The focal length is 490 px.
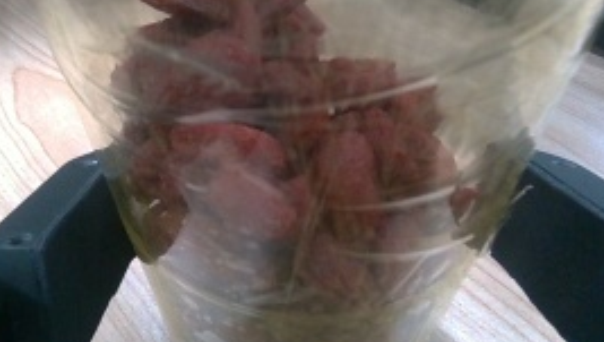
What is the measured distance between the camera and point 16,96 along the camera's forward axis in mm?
198

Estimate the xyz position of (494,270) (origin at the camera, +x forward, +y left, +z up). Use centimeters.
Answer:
(14.9, -5.6, -2.9)

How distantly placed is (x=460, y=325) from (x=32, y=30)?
0.23m

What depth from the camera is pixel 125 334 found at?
5.31 inches

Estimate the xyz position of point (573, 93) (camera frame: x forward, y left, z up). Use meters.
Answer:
(0.205, -0.111, 0.032)

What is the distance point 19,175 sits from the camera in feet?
0.55

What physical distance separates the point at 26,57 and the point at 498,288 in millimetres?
215

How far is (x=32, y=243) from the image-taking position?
0.214 ft

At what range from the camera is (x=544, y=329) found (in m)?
0.14

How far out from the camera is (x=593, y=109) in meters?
0.20

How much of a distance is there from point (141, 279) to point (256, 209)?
0.09 metres

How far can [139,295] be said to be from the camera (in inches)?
5.50

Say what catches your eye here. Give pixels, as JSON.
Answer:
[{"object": "clear glass jar", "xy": [304, 150]}]

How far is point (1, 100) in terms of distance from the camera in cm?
19.6
